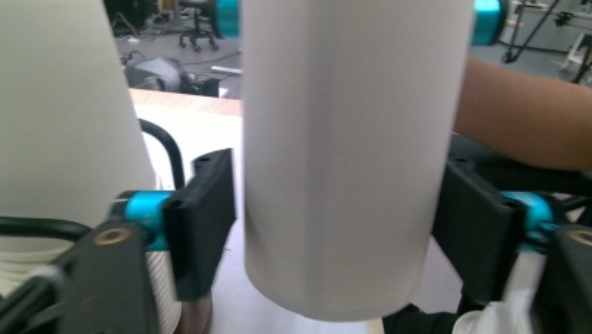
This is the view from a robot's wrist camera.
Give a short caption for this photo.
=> Gripper around a white cylinder
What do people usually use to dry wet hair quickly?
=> A hair dryer
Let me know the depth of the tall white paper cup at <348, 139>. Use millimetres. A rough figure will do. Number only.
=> 77
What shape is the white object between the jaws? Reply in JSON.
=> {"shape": "cylinder"}
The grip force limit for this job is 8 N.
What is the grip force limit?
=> The grip force limit is 8 N.
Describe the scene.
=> A gripper with dark jaws and bright blue parts is around a plain white cylindrical object. Another pale object stands to the left, and a person's bare arm is visible on the right. Behind them is a room with a grey floor, a wheeled chair and assorted equipment.
